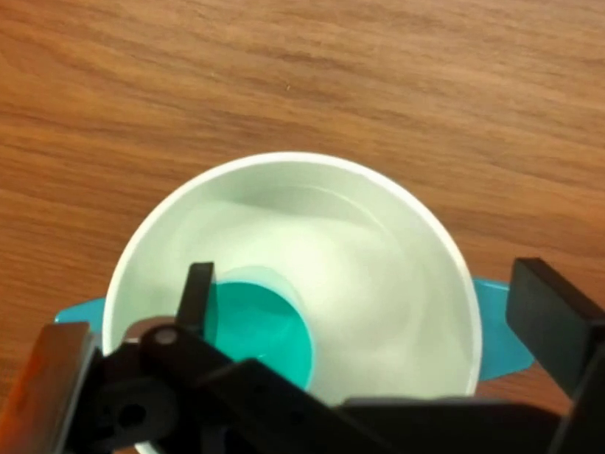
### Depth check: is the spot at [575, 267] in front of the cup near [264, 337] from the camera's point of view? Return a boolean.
false

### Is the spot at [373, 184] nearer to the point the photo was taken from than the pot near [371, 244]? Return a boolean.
true

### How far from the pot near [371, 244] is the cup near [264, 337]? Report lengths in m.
0.072m

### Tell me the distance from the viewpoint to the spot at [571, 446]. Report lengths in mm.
79mm

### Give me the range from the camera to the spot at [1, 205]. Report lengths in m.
0.241m

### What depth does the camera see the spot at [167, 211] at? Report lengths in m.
0.185m

